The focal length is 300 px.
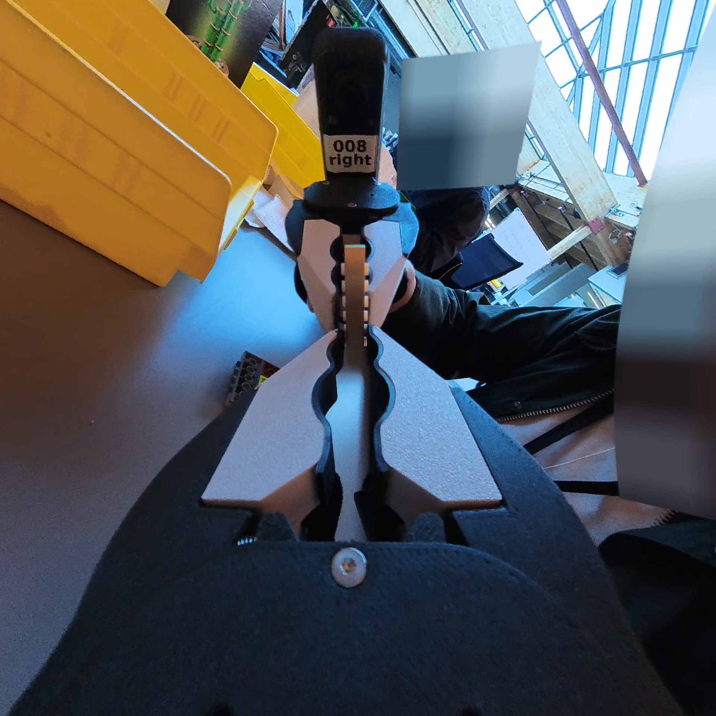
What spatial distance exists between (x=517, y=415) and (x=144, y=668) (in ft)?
1.33

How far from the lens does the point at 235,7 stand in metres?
0.35

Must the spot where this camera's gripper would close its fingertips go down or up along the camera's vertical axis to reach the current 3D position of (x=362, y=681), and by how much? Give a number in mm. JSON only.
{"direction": "down", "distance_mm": 57}

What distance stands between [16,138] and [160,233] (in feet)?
0.23

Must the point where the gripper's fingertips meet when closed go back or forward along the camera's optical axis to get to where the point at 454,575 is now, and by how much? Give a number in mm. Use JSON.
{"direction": "back", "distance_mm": 104}

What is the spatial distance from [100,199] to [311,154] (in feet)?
1.27

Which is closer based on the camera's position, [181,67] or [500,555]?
[500,555]

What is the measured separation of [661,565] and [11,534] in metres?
0.38

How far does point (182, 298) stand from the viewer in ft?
0.75

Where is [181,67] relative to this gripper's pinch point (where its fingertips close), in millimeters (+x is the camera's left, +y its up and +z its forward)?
(161, 253, 123)

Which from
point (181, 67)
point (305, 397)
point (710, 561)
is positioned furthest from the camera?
point (181, 67)

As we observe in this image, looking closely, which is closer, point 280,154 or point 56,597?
point 56,597

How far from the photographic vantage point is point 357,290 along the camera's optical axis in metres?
0.12

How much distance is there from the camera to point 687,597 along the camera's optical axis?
0.21m

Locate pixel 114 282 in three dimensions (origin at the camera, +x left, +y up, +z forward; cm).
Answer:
(15.8, 4.9, 19.5)

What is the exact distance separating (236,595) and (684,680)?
305 mm

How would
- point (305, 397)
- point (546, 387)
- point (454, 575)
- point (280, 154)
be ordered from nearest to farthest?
point (454, 575)
point (305, 397)
point (546, 387)
point (280, 154)

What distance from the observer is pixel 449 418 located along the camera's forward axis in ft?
0.28

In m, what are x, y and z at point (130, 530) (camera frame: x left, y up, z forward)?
(0.045, -0.034, 0.059)

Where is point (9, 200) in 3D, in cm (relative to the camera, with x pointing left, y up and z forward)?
(19.9, 9.0, 17.2)

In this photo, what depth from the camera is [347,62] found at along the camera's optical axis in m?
0.17

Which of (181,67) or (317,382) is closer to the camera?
(317,382)

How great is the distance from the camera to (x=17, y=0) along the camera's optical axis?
0.787 ft

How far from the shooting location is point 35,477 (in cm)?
12.0

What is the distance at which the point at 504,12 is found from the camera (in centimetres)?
429.6

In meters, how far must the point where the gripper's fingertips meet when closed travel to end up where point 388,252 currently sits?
0.07

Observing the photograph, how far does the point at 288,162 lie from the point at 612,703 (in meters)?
0.59
